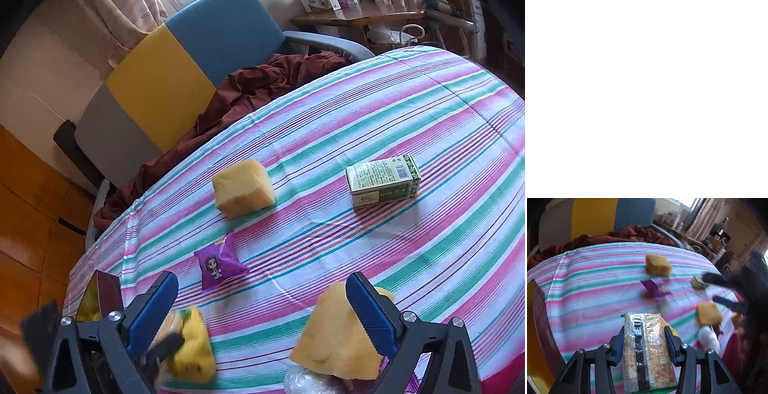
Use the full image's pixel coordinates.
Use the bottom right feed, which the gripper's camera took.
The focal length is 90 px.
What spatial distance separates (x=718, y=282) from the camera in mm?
93

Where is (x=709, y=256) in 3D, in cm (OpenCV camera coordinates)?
(136.5, -97.2, 142.8)

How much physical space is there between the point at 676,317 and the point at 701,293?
0.161m

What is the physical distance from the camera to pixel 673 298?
21.9 centimetres

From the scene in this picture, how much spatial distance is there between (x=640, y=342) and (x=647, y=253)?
302 mm

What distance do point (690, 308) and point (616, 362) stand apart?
0.213 meters

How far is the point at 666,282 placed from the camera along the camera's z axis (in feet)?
0.794

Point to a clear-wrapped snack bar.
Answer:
[647, 354]

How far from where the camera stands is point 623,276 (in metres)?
0.207

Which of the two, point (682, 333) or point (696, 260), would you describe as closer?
point (682, 333)

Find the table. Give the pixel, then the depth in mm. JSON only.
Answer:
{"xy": [594, 288], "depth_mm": 170}

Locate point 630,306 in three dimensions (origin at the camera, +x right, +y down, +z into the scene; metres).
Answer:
(-0.029, 0.007, 0.174)

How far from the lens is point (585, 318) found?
13.5 cm

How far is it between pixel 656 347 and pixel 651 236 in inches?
25.18

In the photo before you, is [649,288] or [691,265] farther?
[691,265]

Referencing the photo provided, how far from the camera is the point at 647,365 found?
72mm

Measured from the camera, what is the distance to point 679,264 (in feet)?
1.062

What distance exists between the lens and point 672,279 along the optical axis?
0.848 feet

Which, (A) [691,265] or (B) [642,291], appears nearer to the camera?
(B) [642,291]
